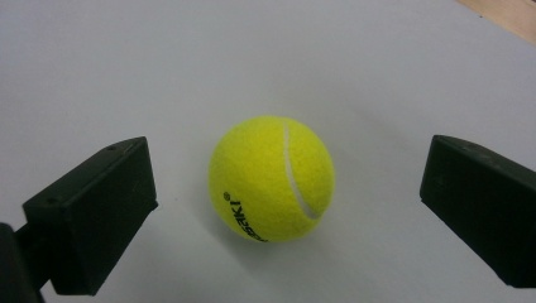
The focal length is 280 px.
- would the tennis ball be more than 3 cm across
Return JSON.
- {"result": true}
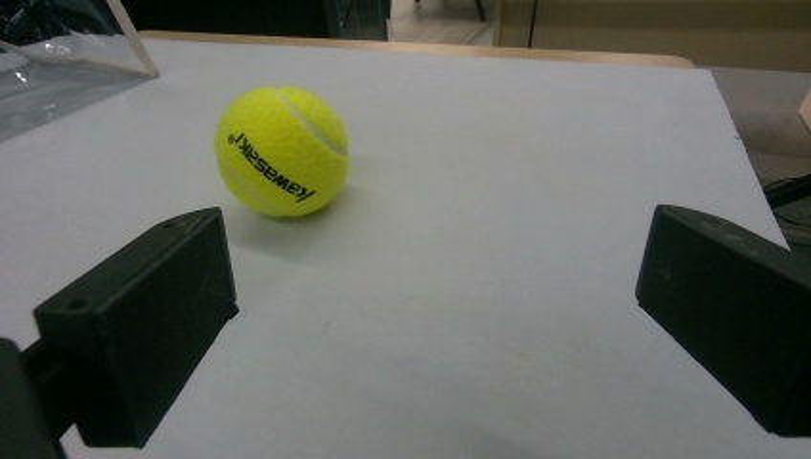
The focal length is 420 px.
- would the ball be more than 10 cm across
Return JSON.
- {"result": false}
